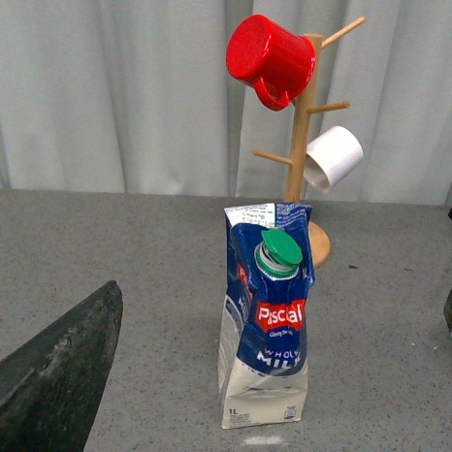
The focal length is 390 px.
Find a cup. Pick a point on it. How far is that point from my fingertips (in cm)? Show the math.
Where the fingertips would meet: at (284, 295), depth ≈ 10.2 cm
Cup: at (272, 59), depth ≈ 38.1 cm
Ahead = object depth - fingertip depth = 38.1 - 10.2 = 27.9 cm
Right of the fingertips ≈ 1.6 cm
Down from the fingertips ≈ -18.2 cm
Straight-line distance = √(ahead² + right² + down²) = √(27.9² + 1.6² + (-18.2)²) = 33.3 cm
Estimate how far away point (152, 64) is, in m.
0.574
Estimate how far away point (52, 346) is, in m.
0.073
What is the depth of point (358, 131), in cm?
62.8
